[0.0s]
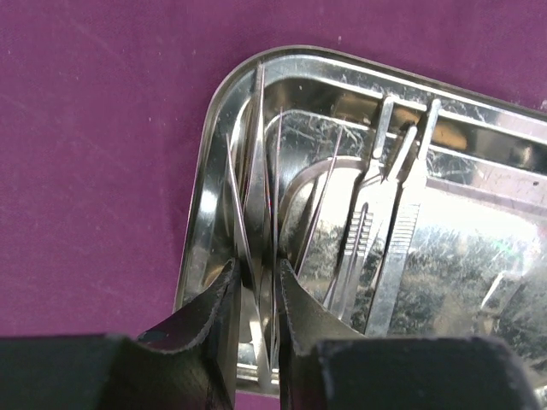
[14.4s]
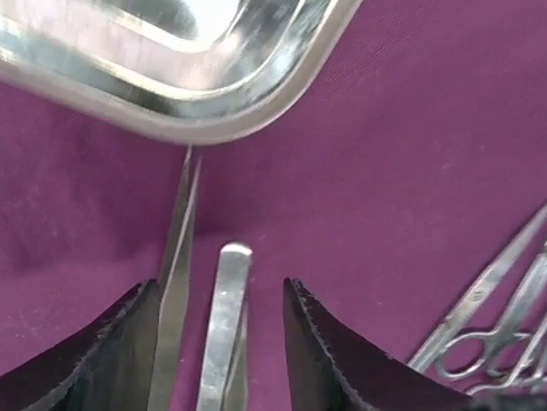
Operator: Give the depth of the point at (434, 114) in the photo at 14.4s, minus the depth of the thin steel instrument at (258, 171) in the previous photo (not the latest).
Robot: 3.6 centimetres
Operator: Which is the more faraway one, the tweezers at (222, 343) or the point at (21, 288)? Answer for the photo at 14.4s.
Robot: the tweezers at (222, 343)
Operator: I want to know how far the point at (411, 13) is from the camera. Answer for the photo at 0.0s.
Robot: 11.8 centimetres
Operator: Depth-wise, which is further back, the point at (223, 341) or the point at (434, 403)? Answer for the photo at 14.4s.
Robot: the point at (223, 341)
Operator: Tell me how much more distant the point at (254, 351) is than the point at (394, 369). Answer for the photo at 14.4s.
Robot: 11.7 centimetres
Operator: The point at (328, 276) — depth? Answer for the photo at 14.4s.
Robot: 19.2 centimetres
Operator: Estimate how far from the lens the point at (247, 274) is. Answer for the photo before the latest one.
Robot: 14.8 centimetres
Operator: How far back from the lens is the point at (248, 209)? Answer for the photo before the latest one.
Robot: 13.8 centimetres
